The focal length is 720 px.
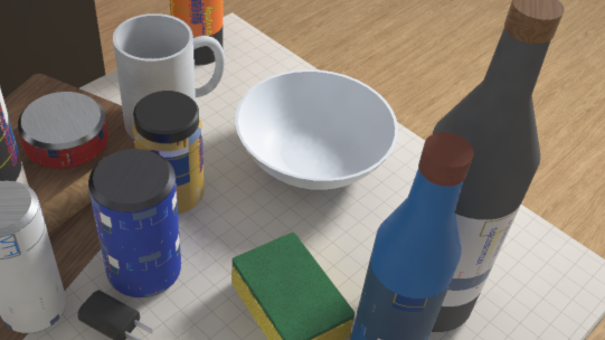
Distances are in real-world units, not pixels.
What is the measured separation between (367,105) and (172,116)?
0.232 meters

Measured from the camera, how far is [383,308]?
1.715 ft

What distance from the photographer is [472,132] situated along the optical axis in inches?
18.81

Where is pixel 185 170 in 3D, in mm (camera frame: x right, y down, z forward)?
(-105, 1, 640)

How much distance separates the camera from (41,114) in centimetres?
71.4

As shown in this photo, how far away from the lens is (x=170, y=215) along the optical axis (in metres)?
0.563

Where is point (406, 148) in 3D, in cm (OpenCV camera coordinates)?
(11.1, -2.3, 77.3)

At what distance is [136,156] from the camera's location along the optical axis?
1.854 feet

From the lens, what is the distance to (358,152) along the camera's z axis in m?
0.751

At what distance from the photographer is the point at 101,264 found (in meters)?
0.638

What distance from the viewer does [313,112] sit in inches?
30.74

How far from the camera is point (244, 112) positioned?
73.1 centimetres

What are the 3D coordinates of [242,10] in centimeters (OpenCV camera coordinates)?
(-18.5, -48.7, 220.9)

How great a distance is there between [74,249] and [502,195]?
379 mm
